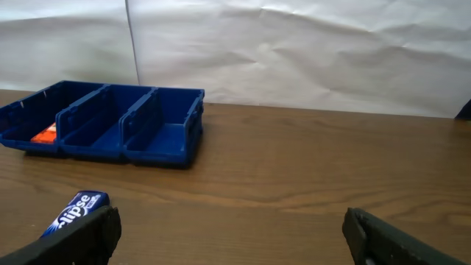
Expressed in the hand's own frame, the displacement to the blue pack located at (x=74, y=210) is 187 mm to the left, 133 mm down and 125 mm forward.
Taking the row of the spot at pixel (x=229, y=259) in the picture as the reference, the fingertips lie above it.
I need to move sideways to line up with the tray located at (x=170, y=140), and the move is 127 mm to the left.
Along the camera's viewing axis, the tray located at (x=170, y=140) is 454 mm out.
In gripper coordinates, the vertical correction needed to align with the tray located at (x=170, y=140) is 150 mm down.
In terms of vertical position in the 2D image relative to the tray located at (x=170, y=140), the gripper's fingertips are further down.
